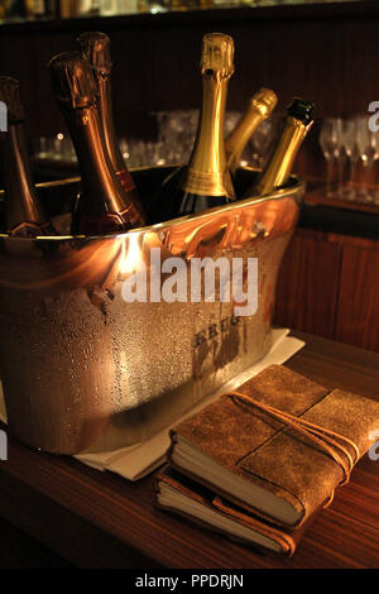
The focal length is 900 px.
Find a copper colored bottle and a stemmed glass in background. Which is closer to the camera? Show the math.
Copper colored bottle: at (91, 152), depth ≈ 80.2 cm
Stemmed glass in background: at (331, 148), depth ≈ 178.0 cm
Depths: 80.2 < 178.0
Answer: copper colored bottle
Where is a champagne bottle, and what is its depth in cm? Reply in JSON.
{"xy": [209, 138], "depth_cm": 92.4}
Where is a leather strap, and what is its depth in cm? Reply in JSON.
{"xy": [315, 436], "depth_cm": 76.6}
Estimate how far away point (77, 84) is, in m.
0.73
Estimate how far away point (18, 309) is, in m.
0.76
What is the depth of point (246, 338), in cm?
94.6
